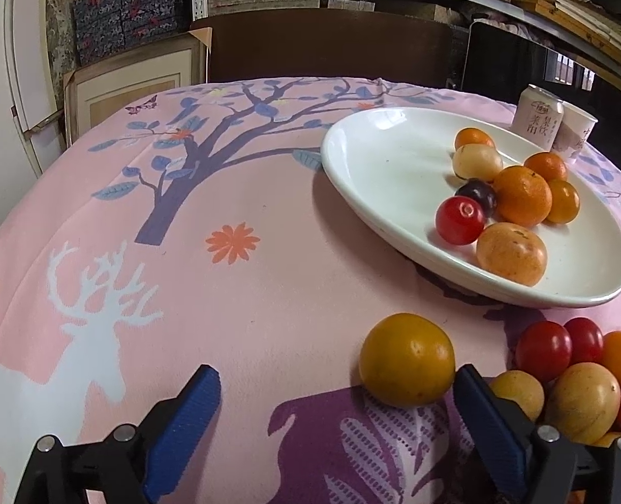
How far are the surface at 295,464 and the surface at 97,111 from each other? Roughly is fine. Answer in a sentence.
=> The surface at 295,464 and the surface at 97,111 sit about 52 inches from each other.
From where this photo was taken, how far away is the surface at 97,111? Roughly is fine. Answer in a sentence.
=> In camera coordinates, the surface at 97,111 has a depth of 36 inches.
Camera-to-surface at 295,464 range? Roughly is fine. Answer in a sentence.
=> Along the camera's viewing axis, the surface at 295,464 is 4 inches out.
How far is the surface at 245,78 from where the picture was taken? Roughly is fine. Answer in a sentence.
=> In this image, the depth of the surface at 245,78 is roughly 37 inches.
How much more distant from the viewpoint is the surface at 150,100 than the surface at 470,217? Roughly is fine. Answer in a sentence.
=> Along the depth axis, the surface at 150,100 lies beyond the surface at 470,217 by 11 inches.
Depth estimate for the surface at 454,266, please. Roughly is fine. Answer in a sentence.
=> The surface at 454,266 lies at roughly 5 inches from the camera.
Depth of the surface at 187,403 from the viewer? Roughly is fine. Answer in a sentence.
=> The distance from the camera to the surface at 187,403 is 3 inches.
